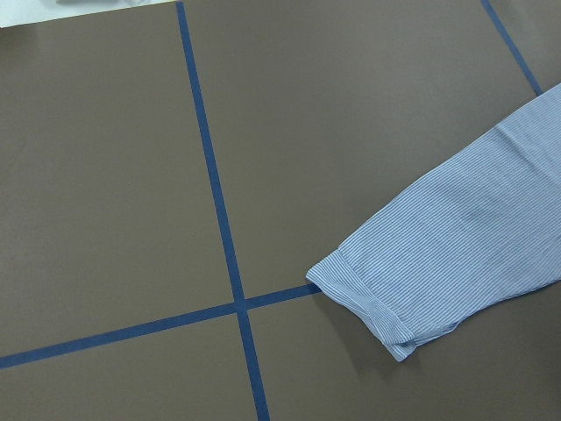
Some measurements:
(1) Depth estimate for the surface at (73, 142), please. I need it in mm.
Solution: 445 mm
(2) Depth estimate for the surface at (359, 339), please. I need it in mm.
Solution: 377 mm
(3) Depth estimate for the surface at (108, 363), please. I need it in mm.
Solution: 362 mm
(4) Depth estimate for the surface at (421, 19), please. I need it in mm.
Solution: 528 mm
